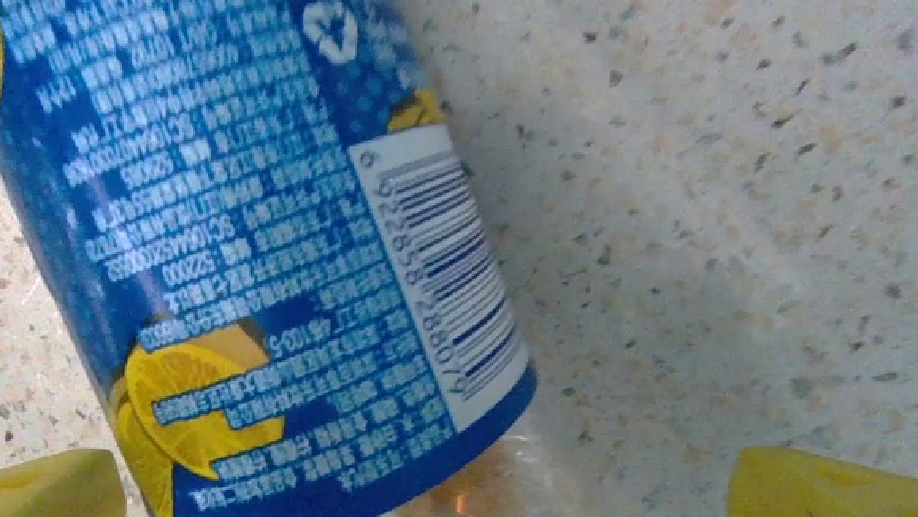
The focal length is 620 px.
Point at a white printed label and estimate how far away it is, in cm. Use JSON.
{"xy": [413, 176], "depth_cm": 6.8}
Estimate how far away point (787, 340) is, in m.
0.112
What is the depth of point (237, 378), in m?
0.062
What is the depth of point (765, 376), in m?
0.113
